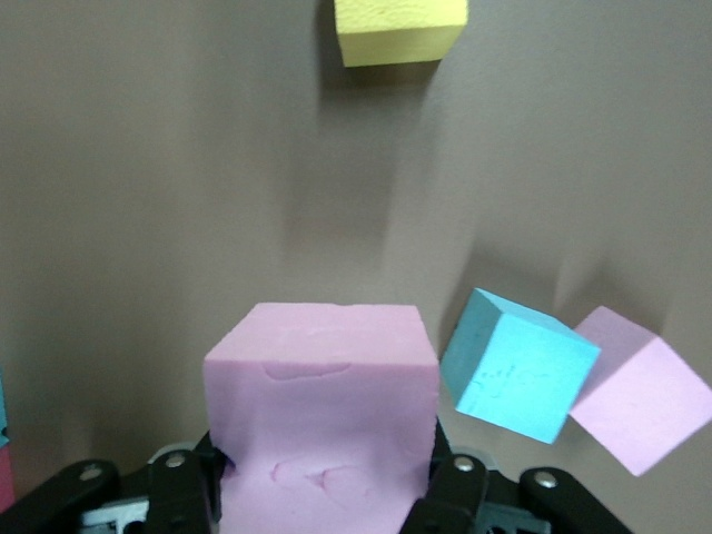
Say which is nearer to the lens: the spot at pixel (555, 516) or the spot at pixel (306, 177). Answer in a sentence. Between the spot at pixel (555, 516) and the spot at pixel (306, 177), the one closer to the camera is the spot at pixel (555, 516).
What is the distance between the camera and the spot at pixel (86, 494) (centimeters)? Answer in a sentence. The estimated depth of the spot at pixel (86, 494) from the camera is 9.7 cm.
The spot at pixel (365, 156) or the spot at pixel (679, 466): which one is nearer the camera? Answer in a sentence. Between the spot at pixel (365, 156) and the spot at pixel (679, 466), the one closer to the camera is the spot at pixel (365, 156).
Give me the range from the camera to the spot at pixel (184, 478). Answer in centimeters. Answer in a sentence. The picture puts the spot at pixel (184, 478) at a depth of 10.5 cm.
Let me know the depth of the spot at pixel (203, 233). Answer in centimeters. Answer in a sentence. The distance between the lens and the spot at pixel (203, 233) is 27.7 cm.
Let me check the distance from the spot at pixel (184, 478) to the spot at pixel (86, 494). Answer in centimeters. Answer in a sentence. The vector from the spot at pixel (184, 478) to the spot at pixel (86, 494) has a length of 2.1 cm.
